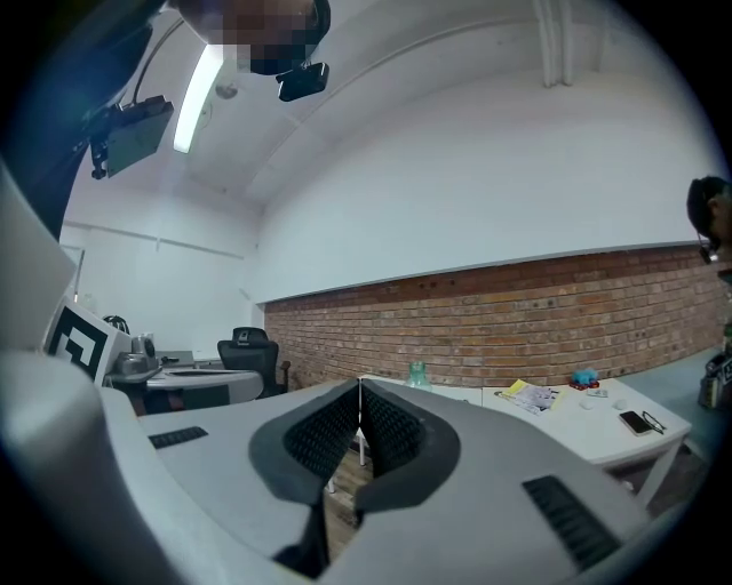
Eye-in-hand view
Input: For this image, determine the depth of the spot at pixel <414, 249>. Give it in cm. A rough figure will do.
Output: approx. 99 cm
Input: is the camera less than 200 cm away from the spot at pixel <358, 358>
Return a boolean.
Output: true
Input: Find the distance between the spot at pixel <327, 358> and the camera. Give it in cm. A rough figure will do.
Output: approx. 154 cm
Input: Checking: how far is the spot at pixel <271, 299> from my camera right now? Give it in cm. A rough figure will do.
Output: approx. 201 cm
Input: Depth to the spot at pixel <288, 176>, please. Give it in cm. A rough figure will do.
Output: approx. 205 cm
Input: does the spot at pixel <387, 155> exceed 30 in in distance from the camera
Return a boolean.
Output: true
